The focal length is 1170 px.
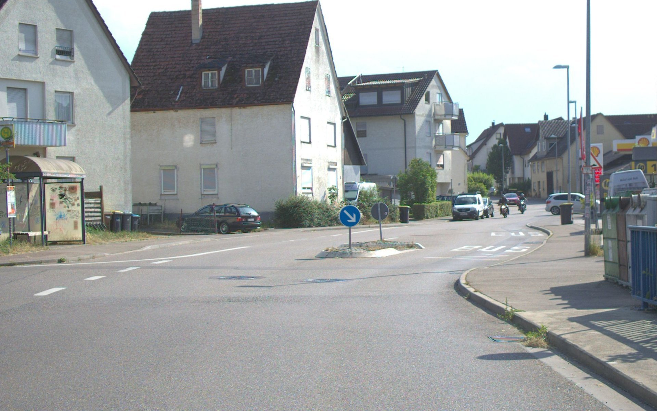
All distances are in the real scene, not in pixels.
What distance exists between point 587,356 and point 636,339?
0.68 metres

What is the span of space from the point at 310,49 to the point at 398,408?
189ft

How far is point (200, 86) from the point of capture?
65040mm

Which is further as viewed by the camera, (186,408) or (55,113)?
(55,113)

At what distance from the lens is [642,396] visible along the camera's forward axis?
8715 mm

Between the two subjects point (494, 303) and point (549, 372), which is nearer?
point (549, 372)

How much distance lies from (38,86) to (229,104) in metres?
18.1

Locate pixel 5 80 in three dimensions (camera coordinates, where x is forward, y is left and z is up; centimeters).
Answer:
(4569, 1251, 468)

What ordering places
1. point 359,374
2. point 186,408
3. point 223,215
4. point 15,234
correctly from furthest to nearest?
point 223,215, point 15,234, point 359,374, point 186,408

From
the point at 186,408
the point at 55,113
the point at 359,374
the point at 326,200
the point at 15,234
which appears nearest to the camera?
the point at 186,408

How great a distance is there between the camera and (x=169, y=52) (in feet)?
222

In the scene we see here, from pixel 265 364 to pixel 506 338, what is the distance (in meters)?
3.25

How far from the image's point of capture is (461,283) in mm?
20905

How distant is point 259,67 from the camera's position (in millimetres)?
64329

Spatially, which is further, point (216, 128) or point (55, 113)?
point (216, 128)

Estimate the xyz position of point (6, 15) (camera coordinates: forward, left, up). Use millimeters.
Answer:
(45669, 12448, 7186)

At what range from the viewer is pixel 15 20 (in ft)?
151

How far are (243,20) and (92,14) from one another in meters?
19.4

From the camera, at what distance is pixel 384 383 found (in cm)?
938

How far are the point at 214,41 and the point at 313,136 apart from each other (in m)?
8.41

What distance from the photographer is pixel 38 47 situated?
155 ft

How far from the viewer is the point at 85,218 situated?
124 ft

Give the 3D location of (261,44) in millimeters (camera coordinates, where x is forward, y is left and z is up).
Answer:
(66322, 3643, 8826)
